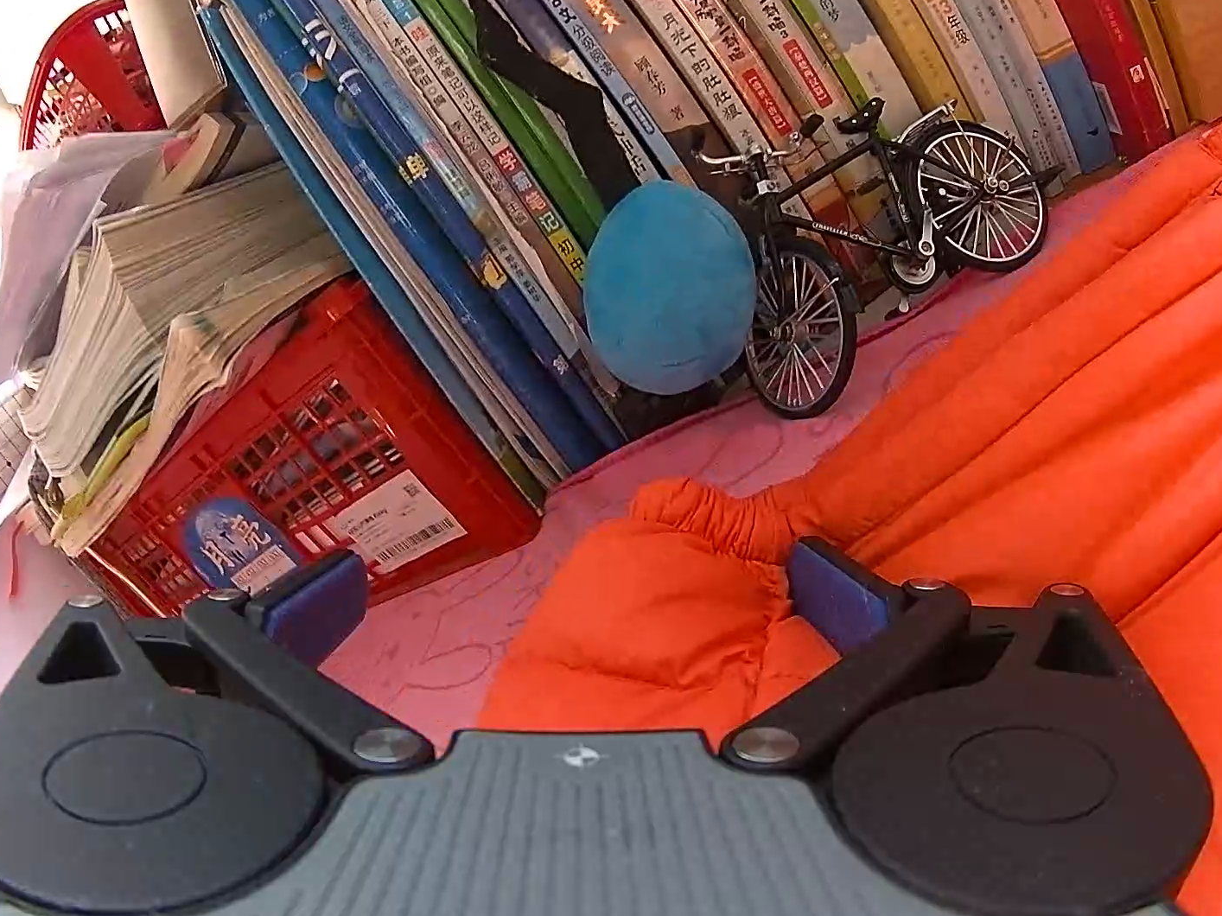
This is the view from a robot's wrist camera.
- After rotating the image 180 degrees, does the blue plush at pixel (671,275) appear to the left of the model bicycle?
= no
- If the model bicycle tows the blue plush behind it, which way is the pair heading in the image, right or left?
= right
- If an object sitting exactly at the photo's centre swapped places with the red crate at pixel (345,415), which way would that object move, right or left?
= left
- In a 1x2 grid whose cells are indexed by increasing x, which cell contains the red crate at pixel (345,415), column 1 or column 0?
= column 0
